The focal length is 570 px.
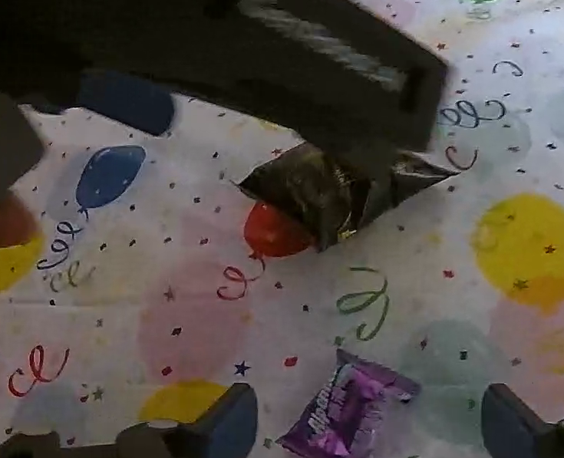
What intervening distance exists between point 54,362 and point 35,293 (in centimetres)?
4.3

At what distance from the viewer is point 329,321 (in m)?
0.193

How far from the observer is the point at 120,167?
0.285 m

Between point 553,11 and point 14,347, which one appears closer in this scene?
point 14,347

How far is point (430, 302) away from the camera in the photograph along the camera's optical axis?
18.8 cm

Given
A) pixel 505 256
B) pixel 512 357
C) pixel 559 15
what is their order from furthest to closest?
1. pixel 559 15
2. pixel 505 256
3. pixel 512 357

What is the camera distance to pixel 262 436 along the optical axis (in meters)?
0.170

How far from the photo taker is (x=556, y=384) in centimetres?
15.6

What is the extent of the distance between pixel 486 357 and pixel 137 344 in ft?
0.407

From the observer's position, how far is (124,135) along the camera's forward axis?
12.04 inches

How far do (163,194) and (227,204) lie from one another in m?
0.035

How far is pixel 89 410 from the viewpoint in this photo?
0.632 ft

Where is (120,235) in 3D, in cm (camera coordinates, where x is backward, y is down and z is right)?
(-25.1, 0.3, -7.3)

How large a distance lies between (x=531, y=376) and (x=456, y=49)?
7.57 inches

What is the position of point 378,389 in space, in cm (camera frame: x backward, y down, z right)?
(-16.6, 4.8, 2.8)

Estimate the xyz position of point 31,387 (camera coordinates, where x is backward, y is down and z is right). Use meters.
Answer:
(-0.206, 0.060, -0.101)

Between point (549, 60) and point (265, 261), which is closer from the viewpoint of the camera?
point (265, 261)

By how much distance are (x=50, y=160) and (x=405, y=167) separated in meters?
0.205

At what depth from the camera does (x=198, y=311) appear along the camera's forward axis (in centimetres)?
21.1

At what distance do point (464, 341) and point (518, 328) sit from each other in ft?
0.060

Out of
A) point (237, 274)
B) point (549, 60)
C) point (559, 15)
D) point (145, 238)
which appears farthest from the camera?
point (559, 15)

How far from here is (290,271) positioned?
0.694ft

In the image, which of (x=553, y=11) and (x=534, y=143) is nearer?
(x=534, y=143)
